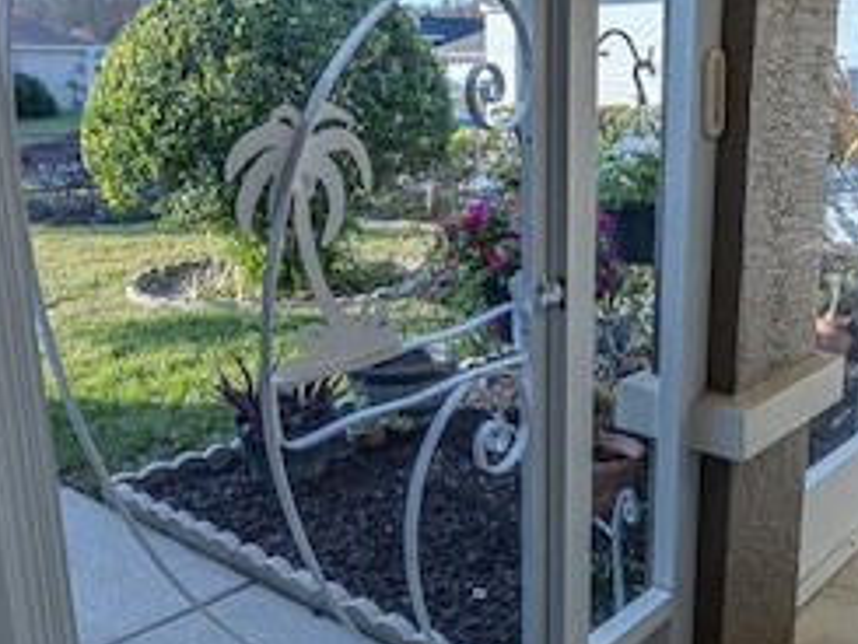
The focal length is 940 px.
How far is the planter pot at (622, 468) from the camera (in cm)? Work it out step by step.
Edge pixels: (612, 430), (607, 518)
True size ≈ 18.5 cm
Size in pixels = √((612 − 607)² + (518 − 430)²) = 88 px
Distance from the camera = focal length × true size / size in pixels = 940 × 18.5 / 88 = 197.6 cm
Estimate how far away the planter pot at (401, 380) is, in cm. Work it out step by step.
Edge pixels: (353, 397), (449, 359)
True size ≈ 15.6 cm
Size in pixels = √((449 − 353)² + (397 − 359)²) = 103 px
Distance from the camera = focal length × true size / size in pixels = 940 × 15.6 / 103 = 142.4 cm
